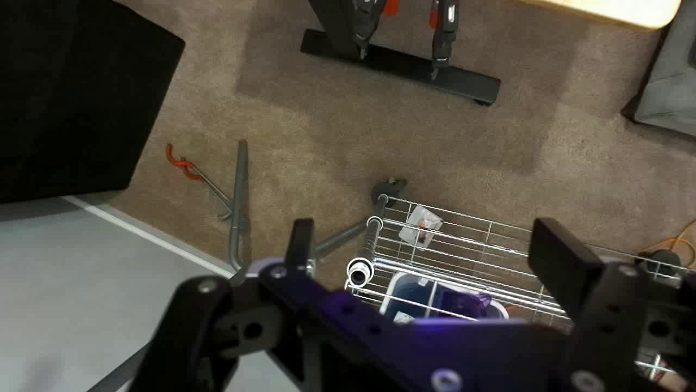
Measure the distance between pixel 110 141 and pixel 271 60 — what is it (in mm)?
602

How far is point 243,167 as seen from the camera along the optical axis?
4.688 feet

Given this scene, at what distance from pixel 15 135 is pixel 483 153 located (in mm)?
1349

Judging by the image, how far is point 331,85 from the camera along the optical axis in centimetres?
140.7

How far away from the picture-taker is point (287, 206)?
1.463 metres

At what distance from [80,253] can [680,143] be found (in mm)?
1925

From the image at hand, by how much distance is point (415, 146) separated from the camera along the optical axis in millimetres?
1397

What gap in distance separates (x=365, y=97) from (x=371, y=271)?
1.067 meters

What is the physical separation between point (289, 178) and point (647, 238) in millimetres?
1253

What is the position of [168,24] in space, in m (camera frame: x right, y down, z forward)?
(-0.666, -0.631, 1.463)

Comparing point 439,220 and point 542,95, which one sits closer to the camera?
point 439,220

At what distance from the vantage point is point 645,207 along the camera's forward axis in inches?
52.99

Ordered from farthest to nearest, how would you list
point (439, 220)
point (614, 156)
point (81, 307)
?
point (614, 156) > point (439, 220) > point (81, 307)

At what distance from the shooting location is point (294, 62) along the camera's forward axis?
1.415m

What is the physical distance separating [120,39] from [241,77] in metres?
0.392

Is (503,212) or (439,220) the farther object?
(503,212)

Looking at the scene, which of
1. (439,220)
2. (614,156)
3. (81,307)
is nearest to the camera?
(81,307)

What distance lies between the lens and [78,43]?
1.041 metres

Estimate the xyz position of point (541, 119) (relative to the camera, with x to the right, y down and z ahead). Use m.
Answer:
(0.646, -0.262, 1.352)

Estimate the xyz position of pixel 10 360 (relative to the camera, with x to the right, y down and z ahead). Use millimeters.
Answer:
(-631, 304, 741)

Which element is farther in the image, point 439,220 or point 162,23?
point 162,23

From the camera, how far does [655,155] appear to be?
133.0 centimetres

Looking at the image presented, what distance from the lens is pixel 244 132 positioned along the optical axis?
1.456 meters
